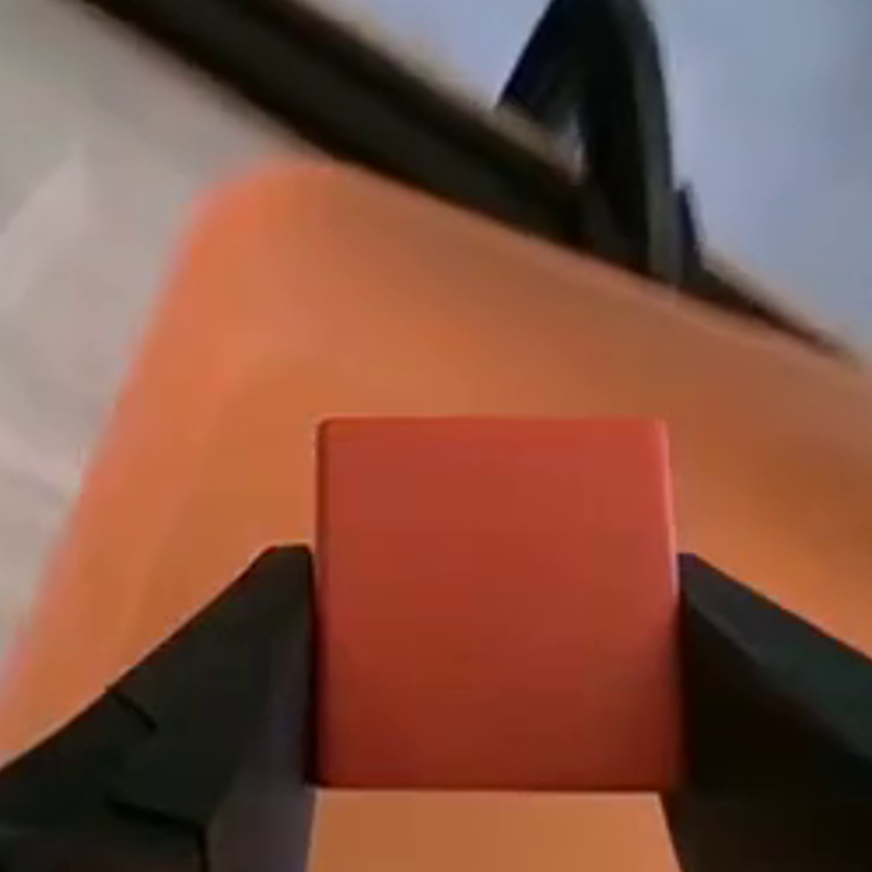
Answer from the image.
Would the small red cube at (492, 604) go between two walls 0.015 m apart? No.
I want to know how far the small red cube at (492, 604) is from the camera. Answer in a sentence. From where the picture was taken, the small red cube at (492, 604) is about 9.3 cm away.
